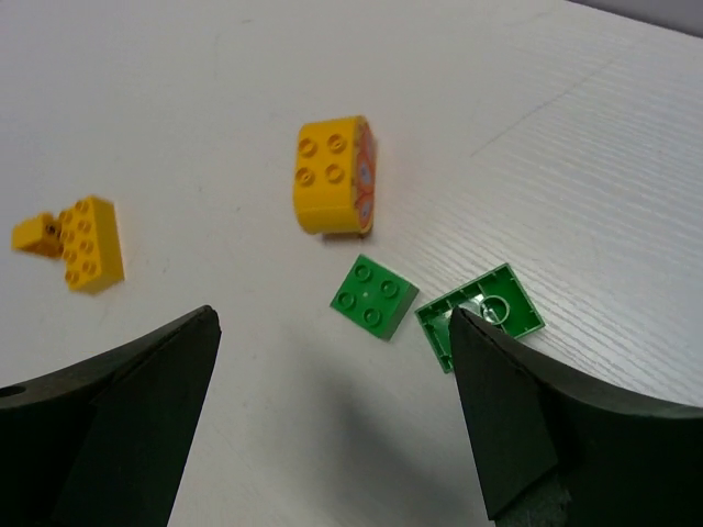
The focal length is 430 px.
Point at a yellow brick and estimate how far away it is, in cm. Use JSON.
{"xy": [335, 165], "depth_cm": 20.9}
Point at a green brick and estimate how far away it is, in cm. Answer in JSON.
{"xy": [375, 296], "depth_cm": 21.2}
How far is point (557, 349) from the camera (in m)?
0.195
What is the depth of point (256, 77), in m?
0.296
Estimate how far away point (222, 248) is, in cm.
27.6
